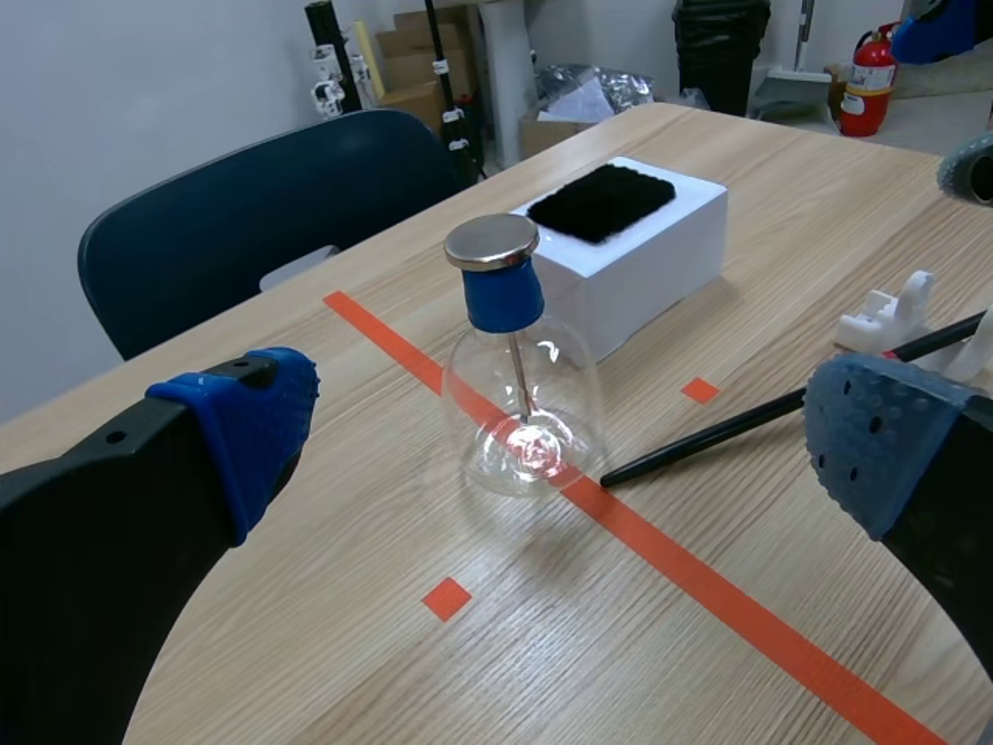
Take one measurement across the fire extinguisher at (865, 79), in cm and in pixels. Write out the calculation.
Real size ≈ 16.5 cm
Opposite edges: (848, 75), (892, 86)
Apparent size = √((892 − 848)² + (86 − 75)²) = 45 px
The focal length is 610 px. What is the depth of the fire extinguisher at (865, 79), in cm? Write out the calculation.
Distance from the camera = focal length × real size ÷ apparent size = 610 × 16.5 ÷ 45 = 223.7 cm
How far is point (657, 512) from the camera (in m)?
0.349
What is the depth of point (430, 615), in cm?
32.1
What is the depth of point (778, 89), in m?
2.378
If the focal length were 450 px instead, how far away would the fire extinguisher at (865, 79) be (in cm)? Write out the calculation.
Distance from the camera = focal length × real size ÷ apparent size = 450 × 16.5 ÷ 45 = 165.0 cm
